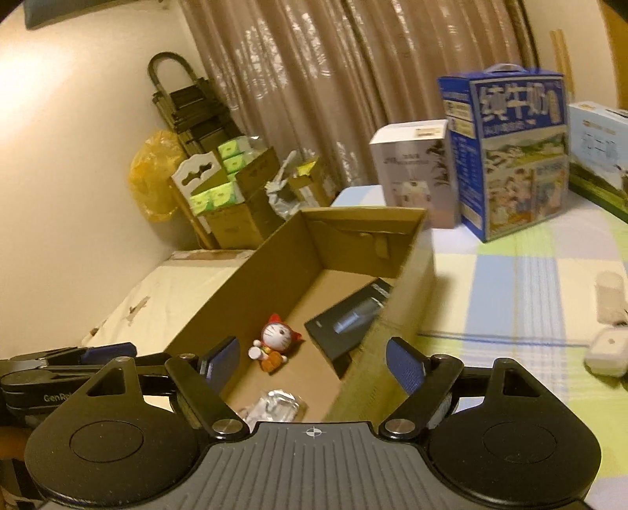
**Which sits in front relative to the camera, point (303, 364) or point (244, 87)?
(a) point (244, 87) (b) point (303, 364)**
b

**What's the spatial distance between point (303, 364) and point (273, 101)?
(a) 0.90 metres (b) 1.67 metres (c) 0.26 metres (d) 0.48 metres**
b

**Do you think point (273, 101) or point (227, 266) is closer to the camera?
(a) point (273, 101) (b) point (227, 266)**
b

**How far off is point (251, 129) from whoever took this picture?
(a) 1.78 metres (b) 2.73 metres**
a

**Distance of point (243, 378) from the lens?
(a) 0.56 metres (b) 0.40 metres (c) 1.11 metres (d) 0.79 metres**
b

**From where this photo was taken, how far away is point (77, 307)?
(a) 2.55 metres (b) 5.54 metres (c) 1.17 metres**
c

